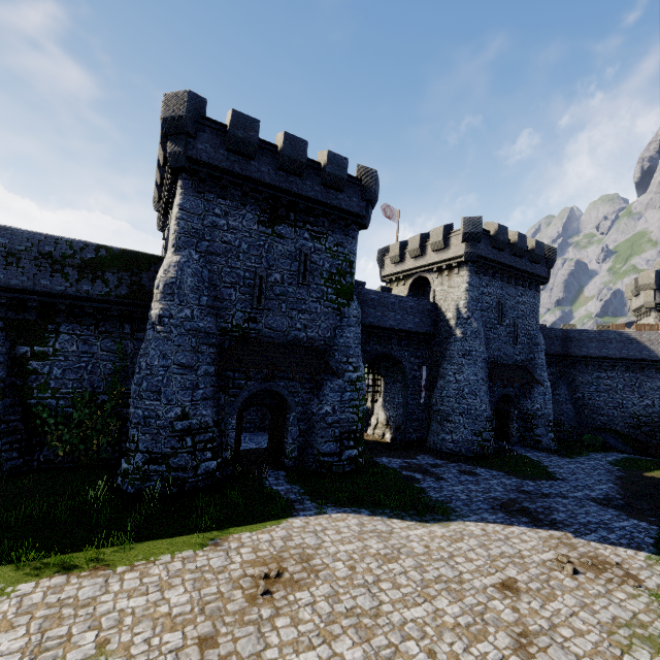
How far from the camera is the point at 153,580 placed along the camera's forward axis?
7840 mm

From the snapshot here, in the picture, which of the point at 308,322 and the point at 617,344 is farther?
the point at 617,344

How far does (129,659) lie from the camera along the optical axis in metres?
5.84

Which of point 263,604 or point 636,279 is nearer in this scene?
point 263,604

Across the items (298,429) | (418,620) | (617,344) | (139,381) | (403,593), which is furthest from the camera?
(617,344)

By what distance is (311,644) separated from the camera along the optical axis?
21.1 feet

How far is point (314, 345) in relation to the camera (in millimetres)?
17812

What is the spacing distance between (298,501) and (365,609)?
20.7 ft

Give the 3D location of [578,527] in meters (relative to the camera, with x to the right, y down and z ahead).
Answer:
(9.22, 7.34, 12.27)

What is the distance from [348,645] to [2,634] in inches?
255

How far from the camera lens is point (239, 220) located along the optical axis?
1619 centimetres

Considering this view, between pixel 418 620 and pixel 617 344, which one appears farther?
pixel 617 344

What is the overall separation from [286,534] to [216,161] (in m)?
15.5

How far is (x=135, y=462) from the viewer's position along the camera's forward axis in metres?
13.2

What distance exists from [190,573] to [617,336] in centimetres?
3803

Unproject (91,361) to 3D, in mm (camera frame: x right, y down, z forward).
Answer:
(-11292, 1488, 15609)

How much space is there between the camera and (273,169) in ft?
54.5

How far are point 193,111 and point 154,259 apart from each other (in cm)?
699

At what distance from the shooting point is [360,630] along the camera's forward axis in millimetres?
6840

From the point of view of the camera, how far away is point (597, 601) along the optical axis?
27.2 ft

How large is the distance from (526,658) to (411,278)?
85.4 ft

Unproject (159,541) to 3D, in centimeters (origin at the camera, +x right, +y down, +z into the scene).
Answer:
(-490, 609, 948)

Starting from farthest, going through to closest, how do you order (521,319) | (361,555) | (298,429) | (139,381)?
1. (521,319)
2. (298,429)
3. (139,381)
4. (361,555)
